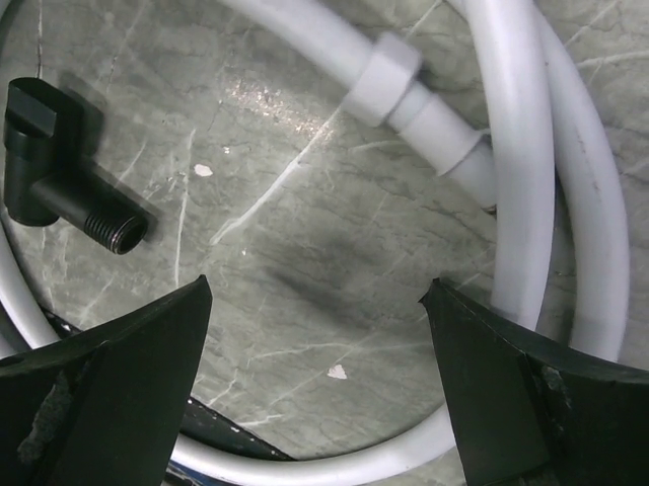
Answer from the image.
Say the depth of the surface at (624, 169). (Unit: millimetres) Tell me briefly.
It's 116 mm away.
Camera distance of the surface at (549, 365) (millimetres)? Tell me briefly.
The surface at (549, 365) sits about 72 mm away.
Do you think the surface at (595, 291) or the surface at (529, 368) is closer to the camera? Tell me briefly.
Going with the surface at (529, 368).
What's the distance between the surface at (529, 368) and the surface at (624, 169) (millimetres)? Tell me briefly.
That's roughly 78 mm.
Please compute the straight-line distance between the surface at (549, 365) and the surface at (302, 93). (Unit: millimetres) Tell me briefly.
It comes to 110 mm.
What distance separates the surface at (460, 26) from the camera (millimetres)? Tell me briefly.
Roughly 115 mm.
